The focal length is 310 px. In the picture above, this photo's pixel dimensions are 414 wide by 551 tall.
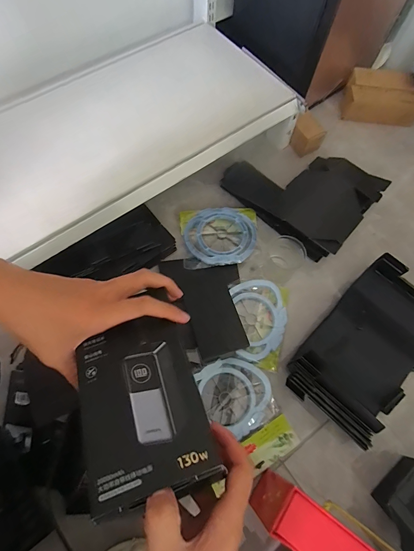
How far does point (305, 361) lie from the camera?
0.55 metres

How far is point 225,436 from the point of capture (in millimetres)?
282

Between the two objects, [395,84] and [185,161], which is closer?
[185,161]

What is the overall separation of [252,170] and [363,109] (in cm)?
40.9

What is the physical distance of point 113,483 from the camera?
0.23 m

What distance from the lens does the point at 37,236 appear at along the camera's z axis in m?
0.56

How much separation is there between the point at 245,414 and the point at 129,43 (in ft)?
3.01

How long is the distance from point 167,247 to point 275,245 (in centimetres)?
24.0

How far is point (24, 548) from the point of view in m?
0.45

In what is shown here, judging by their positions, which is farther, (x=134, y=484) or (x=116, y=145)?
(x=116, y=145)

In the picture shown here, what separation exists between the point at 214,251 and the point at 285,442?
403 millimetres

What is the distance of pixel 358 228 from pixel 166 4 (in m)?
0.72

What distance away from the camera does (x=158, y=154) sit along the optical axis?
637mm

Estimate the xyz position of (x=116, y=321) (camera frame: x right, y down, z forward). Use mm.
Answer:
(-86, 43, 297)

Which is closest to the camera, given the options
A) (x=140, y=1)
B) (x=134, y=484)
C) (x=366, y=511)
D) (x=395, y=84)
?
(x=134, y=484)

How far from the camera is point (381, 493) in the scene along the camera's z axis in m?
0.54

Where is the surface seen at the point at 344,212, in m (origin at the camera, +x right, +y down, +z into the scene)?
(0.318, -0.146, 0.727)

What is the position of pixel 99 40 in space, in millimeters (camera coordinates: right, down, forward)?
(-261, -574, 763)

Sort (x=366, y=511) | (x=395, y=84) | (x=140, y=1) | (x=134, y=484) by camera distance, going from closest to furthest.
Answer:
(x=134, y=484)
(x=366, y=511)
(x=140, y=1)
(x=395, y=84)

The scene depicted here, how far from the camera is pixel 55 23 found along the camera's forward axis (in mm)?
692

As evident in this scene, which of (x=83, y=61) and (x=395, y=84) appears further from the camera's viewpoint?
(x=395, y=84)

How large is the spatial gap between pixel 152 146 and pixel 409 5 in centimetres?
86.0

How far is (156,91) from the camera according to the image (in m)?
0.72
